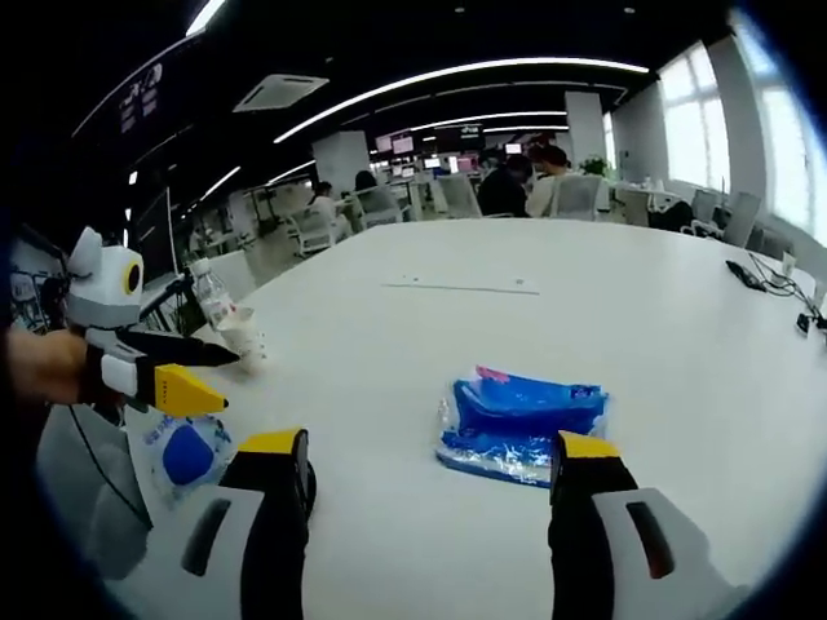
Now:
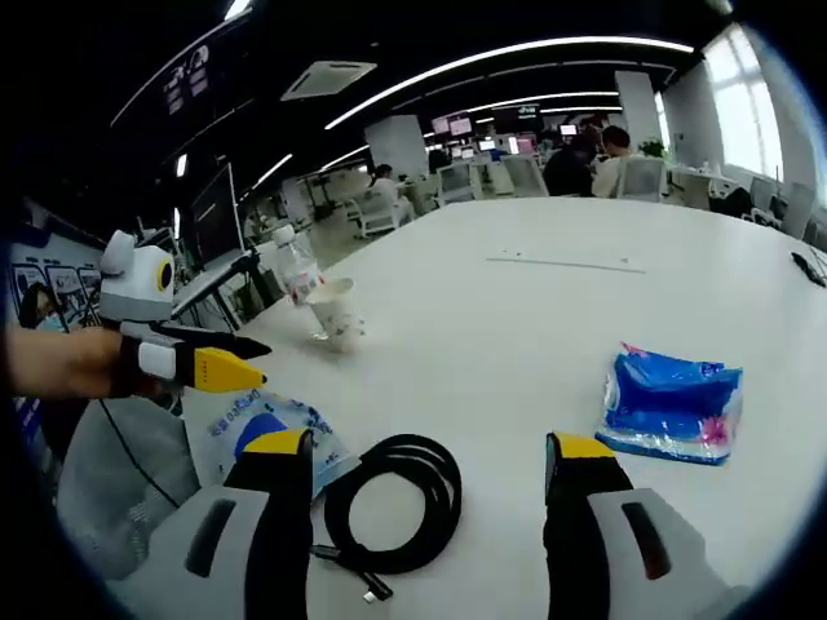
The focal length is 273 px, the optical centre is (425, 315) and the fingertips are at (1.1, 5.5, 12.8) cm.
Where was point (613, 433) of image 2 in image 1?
[452, 453]
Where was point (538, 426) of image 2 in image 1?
[393, 445]
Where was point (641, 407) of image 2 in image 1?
[485, 430]
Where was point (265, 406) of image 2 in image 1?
[186, 418]
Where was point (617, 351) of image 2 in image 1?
[461, 376]
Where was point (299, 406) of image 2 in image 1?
[210, 419]
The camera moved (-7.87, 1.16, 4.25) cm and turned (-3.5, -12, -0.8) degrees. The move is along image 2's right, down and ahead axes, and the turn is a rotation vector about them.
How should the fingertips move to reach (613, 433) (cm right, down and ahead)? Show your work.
In image 1: (452, 453)
Lens distortion: too large to triangulate
Depth by eye ≈ 15.3 cm
Right of the camera ≈ 13.9 cm
Down from the camera ≈ 8.8 cm
From the fingertips = (right, down, depth) − fingertips = (13.9, 8.8, 15.3) − (1.1, 5.5, 12.8) = (12.8, 3.3, 2.5) cm
Between the fingers? no
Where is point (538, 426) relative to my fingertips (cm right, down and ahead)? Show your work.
In image 1: (393, 445)
Lens distortion: too large to triangulate
Depth by eye ≈ 19.2 cm
Right of the camera ≈ 9.0 cm
Down from the camera ≈ 9.0 cm
From the fingertips = (right, down, depth) − fingertips = (9.0, 9.0, 19.2) − (1.1, 5.5, 12.8) = (7.9, 3.5, 6.4) cm
Between the fingers? no
